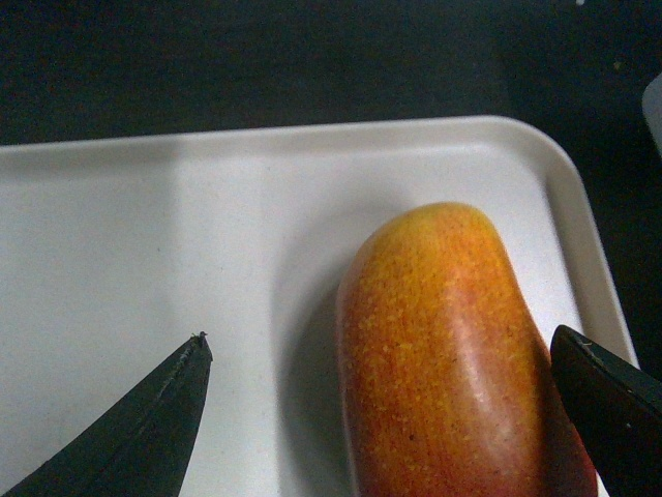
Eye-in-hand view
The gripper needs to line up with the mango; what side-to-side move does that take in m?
It comes to 0.014 meters right.
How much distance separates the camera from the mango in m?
Close to 0.092 meters.
